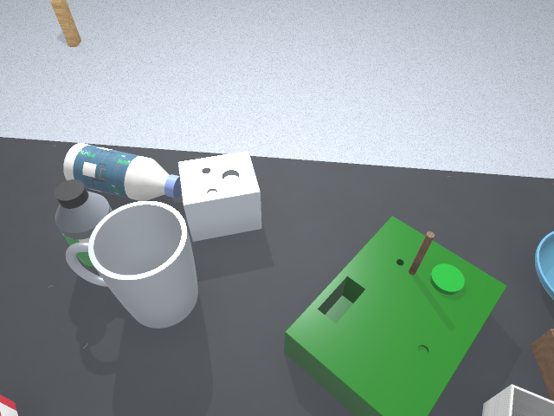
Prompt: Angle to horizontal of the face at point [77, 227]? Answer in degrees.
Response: 57 deg

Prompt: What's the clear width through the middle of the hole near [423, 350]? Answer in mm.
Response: 10 millimetres

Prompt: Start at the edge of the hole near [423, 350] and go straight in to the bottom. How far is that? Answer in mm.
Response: 3 millimetres

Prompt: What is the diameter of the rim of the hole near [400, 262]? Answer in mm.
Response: 8 millimetres

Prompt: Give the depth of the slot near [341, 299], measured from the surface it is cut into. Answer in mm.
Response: 44 millimetres

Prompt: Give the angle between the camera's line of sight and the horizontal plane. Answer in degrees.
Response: 50 deg

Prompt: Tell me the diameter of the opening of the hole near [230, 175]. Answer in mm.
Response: 21 millimetres

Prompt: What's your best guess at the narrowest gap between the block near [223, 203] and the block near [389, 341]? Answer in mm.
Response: 133 millimetres

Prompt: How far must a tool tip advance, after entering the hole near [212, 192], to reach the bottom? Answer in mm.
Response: 4 millimetres

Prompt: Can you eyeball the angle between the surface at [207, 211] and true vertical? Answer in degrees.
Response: 0 deg

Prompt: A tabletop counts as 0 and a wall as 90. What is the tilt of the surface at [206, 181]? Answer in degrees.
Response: 0 deg

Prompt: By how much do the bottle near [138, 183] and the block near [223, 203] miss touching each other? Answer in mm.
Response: 5 millimetres

